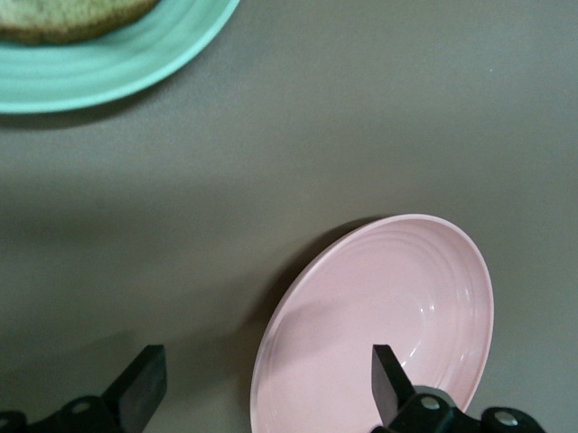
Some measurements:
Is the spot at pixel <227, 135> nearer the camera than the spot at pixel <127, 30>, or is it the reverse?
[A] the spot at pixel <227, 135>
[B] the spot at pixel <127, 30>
B
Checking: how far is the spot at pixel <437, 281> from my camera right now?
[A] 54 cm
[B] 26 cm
B
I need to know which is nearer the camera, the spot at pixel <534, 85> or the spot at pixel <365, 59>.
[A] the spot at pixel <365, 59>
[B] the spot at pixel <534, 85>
A
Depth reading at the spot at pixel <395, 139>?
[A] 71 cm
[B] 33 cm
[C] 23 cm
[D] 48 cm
C
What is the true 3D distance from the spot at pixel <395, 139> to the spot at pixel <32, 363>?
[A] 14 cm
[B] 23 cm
B
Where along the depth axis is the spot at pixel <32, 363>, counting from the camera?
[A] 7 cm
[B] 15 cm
B
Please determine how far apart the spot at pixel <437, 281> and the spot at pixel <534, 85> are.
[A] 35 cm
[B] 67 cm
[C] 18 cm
C
